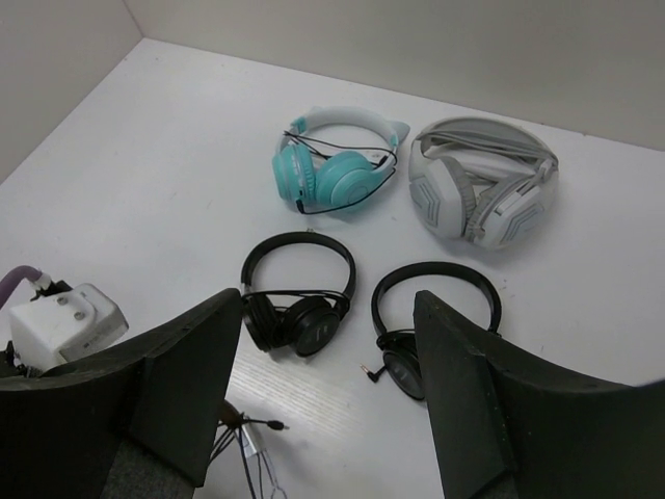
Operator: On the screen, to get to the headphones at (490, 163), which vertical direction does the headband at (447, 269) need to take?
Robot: Up
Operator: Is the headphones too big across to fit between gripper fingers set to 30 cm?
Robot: No
